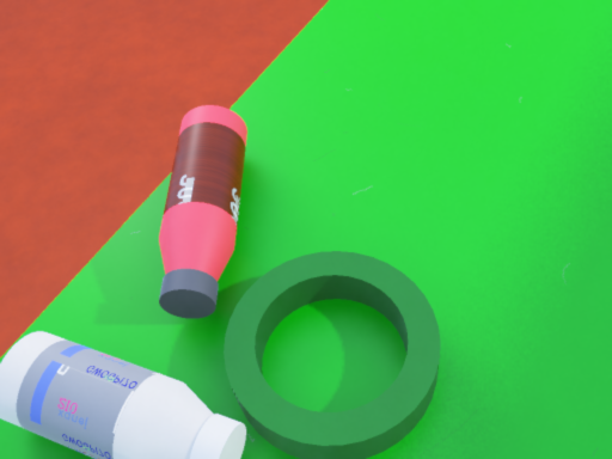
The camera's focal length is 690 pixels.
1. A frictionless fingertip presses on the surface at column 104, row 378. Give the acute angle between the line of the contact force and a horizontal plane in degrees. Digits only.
74
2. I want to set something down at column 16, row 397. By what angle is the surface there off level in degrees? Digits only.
42
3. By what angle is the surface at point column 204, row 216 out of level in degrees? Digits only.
24
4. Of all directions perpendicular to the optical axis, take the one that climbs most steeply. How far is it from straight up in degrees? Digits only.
52
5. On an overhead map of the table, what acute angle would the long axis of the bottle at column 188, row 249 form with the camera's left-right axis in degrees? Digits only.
88
